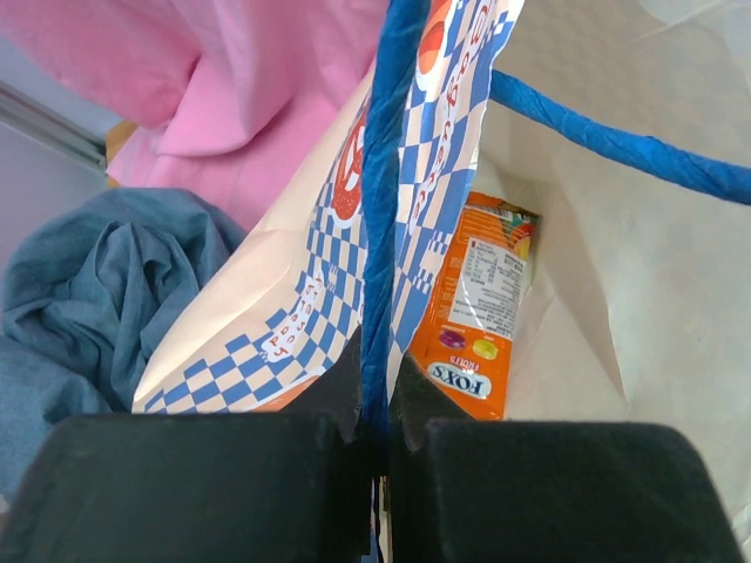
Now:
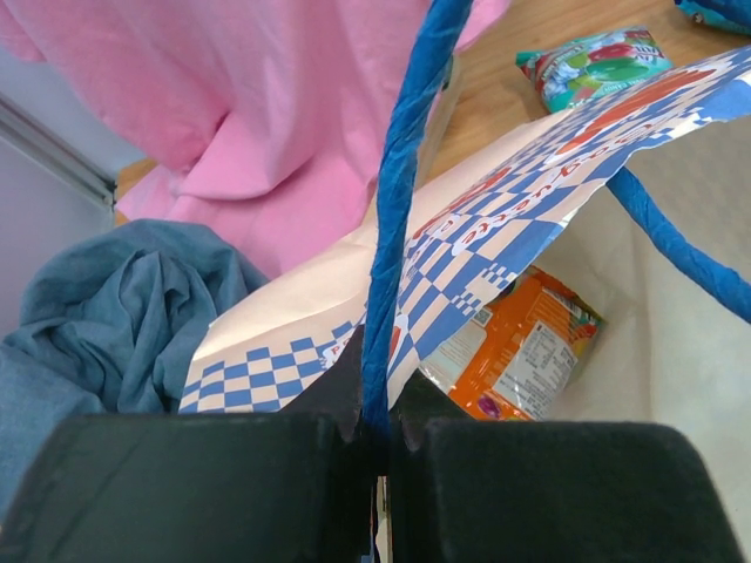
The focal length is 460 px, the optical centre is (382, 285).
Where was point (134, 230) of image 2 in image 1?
[106, 201]
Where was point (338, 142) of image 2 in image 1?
[316, 79]
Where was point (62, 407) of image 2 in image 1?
[49, 392]
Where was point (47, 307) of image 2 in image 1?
[30, 290]
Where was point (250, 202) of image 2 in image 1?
[232, 156]
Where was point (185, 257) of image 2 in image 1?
[163, 224]
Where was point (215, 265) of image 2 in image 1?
[195, 230]
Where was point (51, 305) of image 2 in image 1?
[34, 287]
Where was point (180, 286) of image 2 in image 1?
[159, 256]
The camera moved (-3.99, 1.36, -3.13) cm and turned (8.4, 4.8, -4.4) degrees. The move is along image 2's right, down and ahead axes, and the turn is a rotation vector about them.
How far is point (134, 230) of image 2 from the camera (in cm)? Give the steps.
In image 1: (106, 201)
Lens distortion: small
With the camera's turn undone = (106, 201) rotated by (-8.4, -4.8, 4.4) degrees = (62, 244)
Shift in x = 62 - 134 = -72 px
Pixels from centre = 62 - 382 = -320 px
Depth = (focal length · move right - pixels from centre · move ahead) / shift = (460 · (-3.99) - (-320) · (-3.13)) / (-72) = (-1835.4 - 1001.6) / (-72) = -2837 / (-72) = 39.4 cm
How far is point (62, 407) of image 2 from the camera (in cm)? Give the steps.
In image 1: (49, 392)
Lens distortion: small
With the camera's turn undone = (49, 392) rotated by (-8.4, -4.8, 4.4) degrees = (-42, 446)
Shift in x = -42 - 62 = -104 px
Pixels from centre = -42 - 382 = -424 px
Depth = (focal length · move right - pixels from centre · move ahead) / shift = (460 · (-3.99) - (-424) · (-3.13)) / (-104) = (-1835.4 - 1327.12) / (-104) = -3162.52 / (-104) = 30.4 cm
